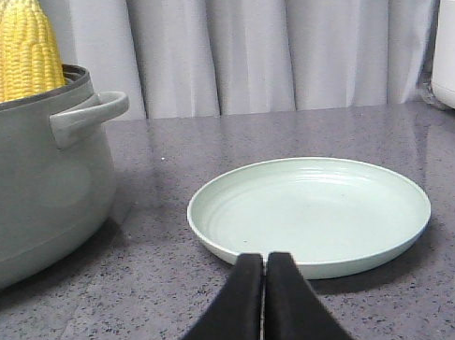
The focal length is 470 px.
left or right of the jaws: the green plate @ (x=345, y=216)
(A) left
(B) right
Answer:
B
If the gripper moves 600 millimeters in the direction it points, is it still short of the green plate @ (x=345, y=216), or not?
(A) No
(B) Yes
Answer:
A
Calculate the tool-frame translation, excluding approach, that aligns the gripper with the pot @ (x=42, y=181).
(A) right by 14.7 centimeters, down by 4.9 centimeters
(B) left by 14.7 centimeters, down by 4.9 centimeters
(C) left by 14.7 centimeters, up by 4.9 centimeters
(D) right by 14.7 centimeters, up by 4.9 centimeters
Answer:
B
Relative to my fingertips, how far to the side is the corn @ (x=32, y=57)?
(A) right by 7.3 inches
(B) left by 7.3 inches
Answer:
B
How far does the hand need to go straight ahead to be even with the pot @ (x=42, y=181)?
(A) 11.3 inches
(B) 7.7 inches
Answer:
B
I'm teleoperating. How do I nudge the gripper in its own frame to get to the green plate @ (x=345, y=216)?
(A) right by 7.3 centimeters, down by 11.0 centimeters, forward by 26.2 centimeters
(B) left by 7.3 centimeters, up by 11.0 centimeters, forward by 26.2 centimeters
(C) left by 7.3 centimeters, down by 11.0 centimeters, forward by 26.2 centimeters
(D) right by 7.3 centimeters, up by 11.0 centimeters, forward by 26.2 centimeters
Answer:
A
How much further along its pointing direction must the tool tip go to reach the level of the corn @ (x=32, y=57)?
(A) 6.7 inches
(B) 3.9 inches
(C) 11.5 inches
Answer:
C
